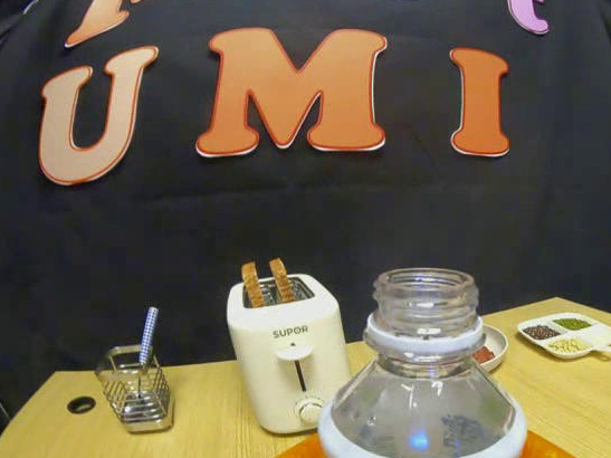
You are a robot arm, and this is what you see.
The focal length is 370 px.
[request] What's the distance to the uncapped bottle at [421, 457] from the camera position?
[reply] about 7.1 cm
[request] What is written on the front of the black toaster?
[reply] The toaster is white; it says SUPOR.
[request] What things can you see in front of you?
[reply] Toaster with bread, clear bottle, wire basket, dishes, letters
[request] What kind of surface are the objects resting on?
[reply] They are on a light wood-coloured table in front of a black cloth backdrop.
